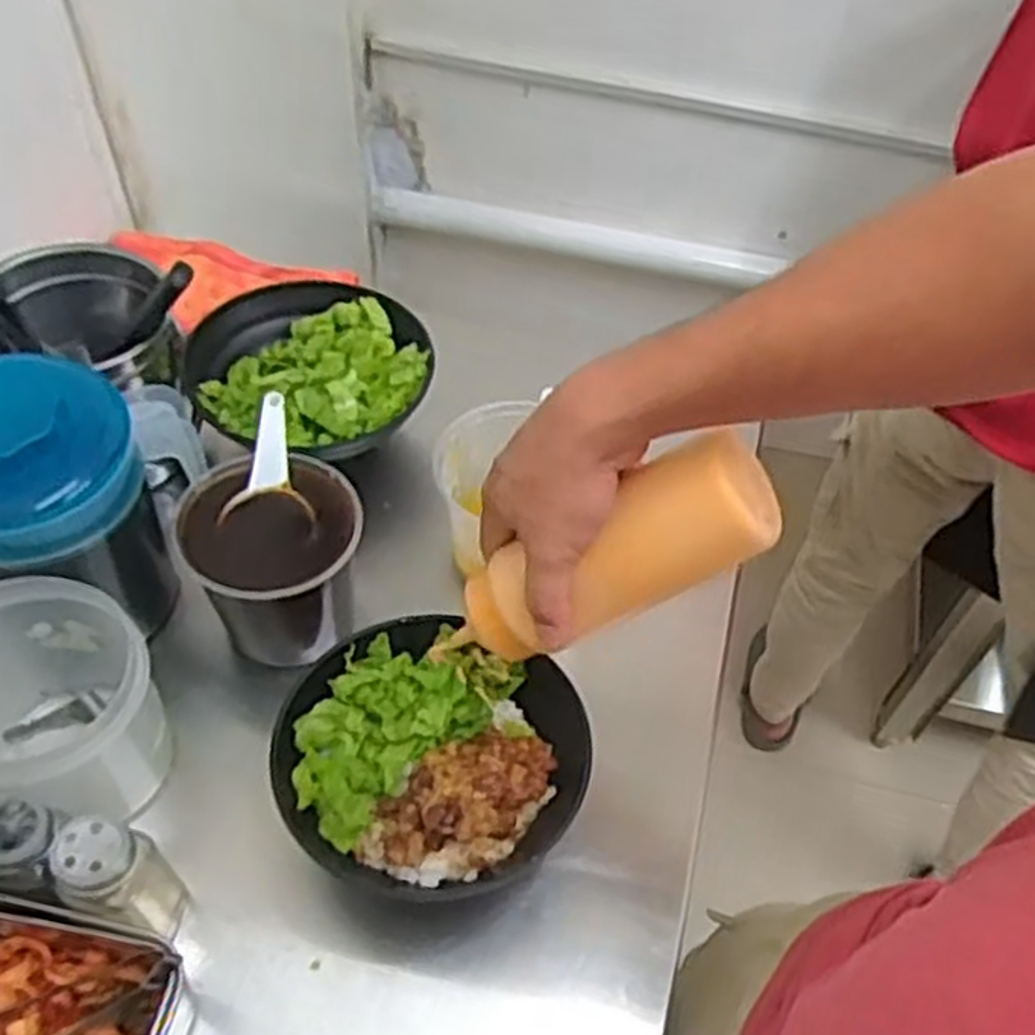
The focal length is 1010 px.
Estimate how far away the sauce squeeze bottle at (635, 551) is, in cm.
53.2
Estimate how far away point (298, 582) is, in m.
0.625
